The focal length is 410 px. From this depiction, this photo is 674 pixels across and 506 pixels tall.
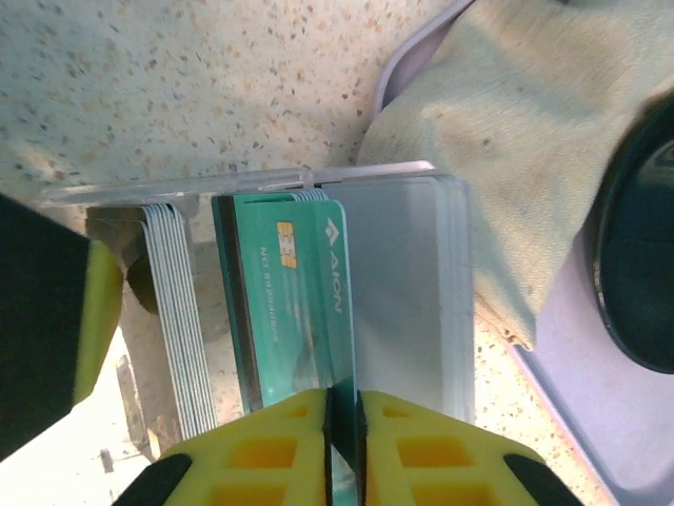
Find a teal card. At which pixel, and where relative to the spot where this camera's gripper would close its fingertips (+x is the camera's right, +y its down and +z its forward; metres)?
(300, 286), offset (-0.010, -0.028, 0.000)

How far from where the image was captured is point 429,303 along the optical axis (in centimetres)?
10.6

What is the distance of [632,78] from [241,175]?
14.3 centimetres

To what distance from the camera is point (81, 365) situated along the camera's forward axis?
0.284 ft

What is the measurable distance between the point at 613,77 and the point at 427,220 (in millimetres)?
101

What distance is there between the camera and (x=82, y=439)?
0.517 feet

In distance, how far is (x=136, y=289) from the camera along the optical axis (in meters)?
0.111

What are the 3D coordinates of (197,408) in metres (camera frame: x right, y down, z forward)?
(-0.038, 0.040, 0.109)

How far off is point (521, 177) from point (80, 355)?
0.546 ft

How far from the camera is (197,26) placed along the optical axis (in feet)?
0.476

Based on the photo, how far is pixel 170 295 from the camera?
10.3 cm

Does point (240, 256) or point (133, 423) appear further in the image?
point (133, 423)

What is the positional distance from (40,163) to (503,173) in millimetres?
172

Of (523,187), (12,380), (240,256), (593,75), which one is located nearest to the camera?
(12,380)

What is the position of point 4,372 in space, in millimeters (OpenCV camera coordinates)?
(-59, 20, 72)

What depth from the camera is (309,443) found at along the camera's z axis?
6.7 centimetres

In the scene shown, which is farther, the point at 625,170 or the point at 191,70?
the point at 625,170

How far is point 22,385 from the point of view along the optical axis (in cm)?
7.5
